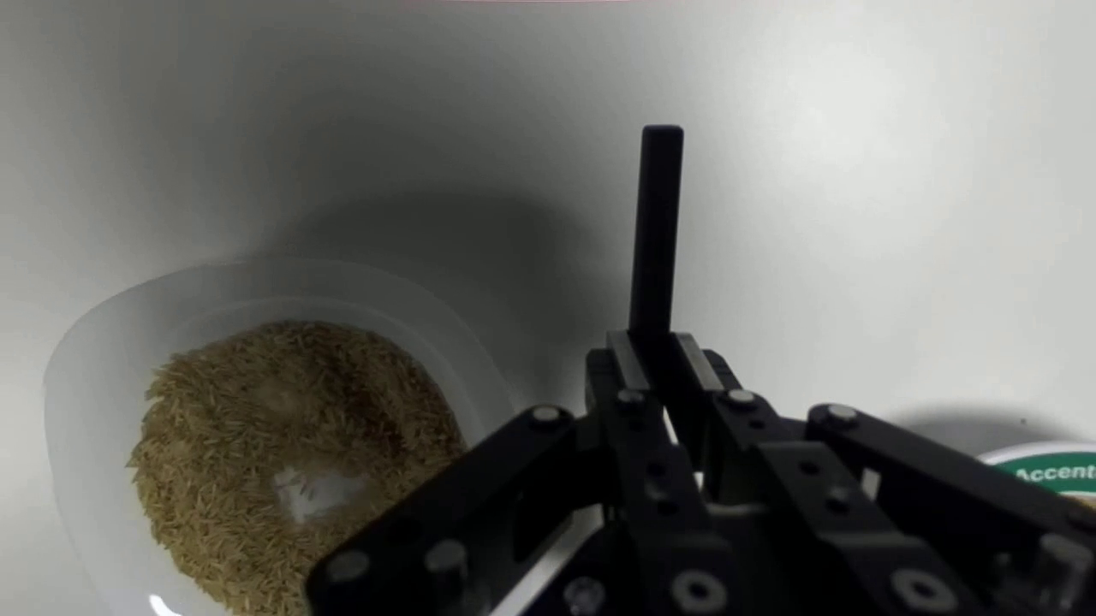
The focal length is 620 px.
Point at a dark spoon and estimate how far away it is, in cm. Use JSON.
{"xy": [658, 223], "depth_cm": 15.9}
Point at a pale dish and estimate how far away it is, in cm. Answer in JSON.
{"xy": [95, 428], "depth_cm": 28.6}
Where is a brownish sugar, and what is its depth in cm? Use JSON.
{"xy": [223, 446], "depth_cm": 29.3}
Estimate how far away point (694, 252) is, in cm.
27.0
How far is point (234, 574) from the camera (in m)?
0.303
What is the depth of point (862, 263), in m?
0.267
